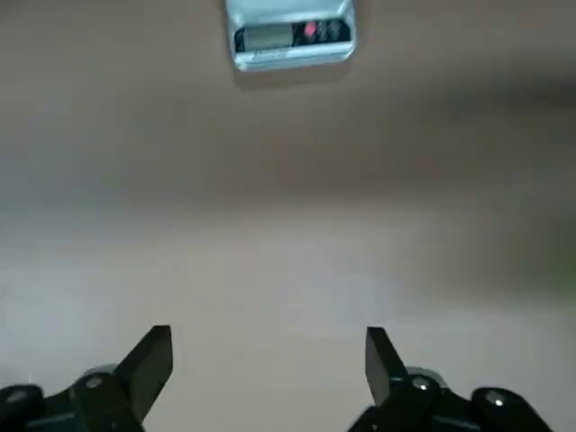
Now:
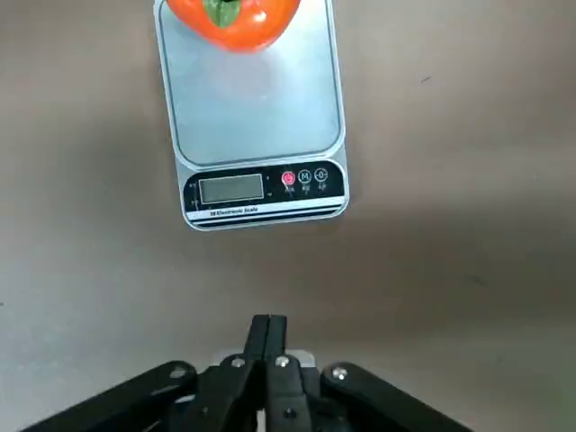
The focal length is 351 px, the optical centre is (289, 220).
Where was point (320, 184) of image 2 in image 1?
[334, 32]
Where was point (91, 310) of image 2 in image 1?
[165, 139]
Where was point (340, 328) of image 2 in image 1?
[352, 154]
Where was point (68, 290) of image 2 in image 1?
[148, 123]
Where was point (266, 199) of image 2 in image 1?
[294, 43]
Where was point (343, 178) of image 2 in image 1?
[351, 28]
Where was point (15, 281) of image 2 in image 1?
[110, 116]
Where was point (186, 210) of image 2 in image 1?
[236, 52]
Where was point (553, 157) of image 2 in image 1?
[518, 14]
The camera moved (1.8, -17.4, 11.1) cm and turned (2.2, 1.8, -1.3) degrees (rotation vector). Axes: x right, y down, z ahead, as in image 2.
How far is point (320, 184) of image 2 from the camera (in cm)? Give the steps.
Match in image 1: (334, 32)
Lens distortion: small
Corrected for the turn = (334, 32) rotated by (-2.2, -1.8, 1.3) degrees = (326, 51)
Shift in y = 51 - 184 = -133 px
Pixels from centre = 51 - 220 = -169 px
Depth = (focal length * move down - pixels from centre * move ahead) / shift = (351 * (-17.4) - (-169) * 11.1) / (-133) = (-6107.4 - (-1875.9)) / (-133) = -4231.5 / (-133) = 31.8 cm
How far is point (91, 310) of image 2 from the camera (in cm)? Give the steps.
Match in image 1: (165, 139)
Lens distortion: small
Corrected for the turn = (165, 139) rotated by (-2.2, -1.8, 1.3) degrees = (155, 149)
Shift in y = 149 - 310 = -161 px
Pixels from centre = 149 - 220 = -71 px
Depth = (focal length * move down - pixels from centre * move ahead) / shift = (351 * (-17.4) - (-71) * 11.1) / (-161) = (-6107.4 - (-788.1)) / (-161) = -5319.3 / (-161) = 33.0 cm
